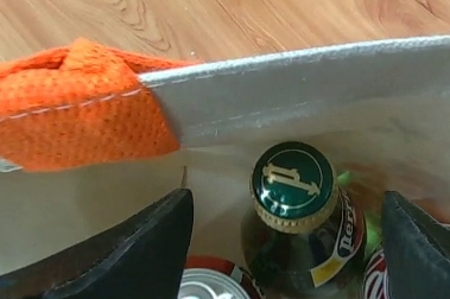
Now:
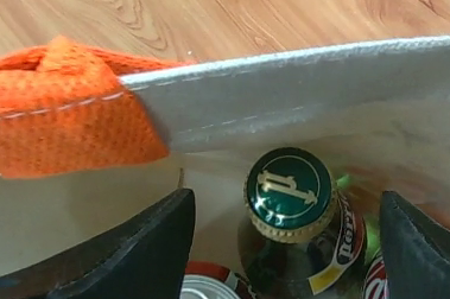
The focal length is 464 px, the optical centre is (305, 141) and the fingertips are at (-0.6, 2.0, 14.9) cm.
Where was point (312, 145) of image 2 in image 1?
[314, 140]
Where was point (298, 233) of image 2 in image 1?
[301, 223]
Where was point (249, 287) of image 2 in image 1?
[254, 281]
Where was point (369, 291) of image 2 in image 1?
[369, 283]
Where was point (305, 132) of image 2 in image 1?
[308, 127]
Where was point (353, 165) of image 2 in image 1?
[353, 161]
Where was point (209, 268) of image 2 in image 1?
[214, 262]
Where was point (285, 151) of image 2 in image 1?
[289, 145]
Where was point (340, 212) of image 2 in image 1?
[340, 206]
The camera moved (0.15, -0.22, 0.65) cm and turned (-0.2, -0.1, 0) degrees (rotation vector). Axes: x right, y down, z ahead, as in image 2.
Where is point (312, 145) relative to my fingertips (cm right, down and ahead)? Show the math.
Same point in image 1: (314, 140)
Lens distortion: small
Corrected for the turn = (314, 140) rotated by (0.2, 0.1, 0) degrees = (315, 138)
Disparity in y = 138 - 145 = -7 px, too small to triangulate
Estimated depth ≈ 17.4 cm
Right of the camera = (x - centre x) * depth / focal length = (312 - 305) * 17.4 / 464 = 0.3 cm
Down from the camera = (y - centre y) * depth / focal length = (145 - 141) * 17.4 / 464 = 0.1 cm
From the fingertips = (right, down, depth) - fingertips = (0.3, 0.1, 17.4) - (-0.6, 2.0, 14.9) = (0.9, -1.9, 2.5) cm
Between the fingers? no
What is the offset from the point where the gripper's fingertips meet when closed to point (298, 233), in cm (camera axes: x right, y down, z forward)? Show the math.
Same point in image 1: (301, 223)
Lens distortion: small
Corrected for the turn = (301, 223) rotated by (0.2, 0.1, 0) degrees = (302, 221)
Disparity in y = 221 - 233 = -12 px
Pixels from centre = 221 - 141 = 80 px
Depth = (focal length * move down - pixels from centre * move ahead) / disparity = (464 * (-0.22) - 80 * 0.65) / (-12) = (-102.08 - 52) / (-12) = -154.08 / (-12) = 12.8 cm
Right of the camera = (x - centre x) * depth / focal length = (298 - 305) * 12.8 / 464 = -0.2 cm
Down from the camera = (y - centre y) * depth / focal length = (233 - 141) * 12.8 / 464 = 2.5 cm
From the fingertips = (right, down, depth) - fingertips = (-0.2, 2.5, 12.8) - (-0.6, 2.0, 14.9) = (0.4, 0.5, -2.1) cm
Between the fingers? maybe
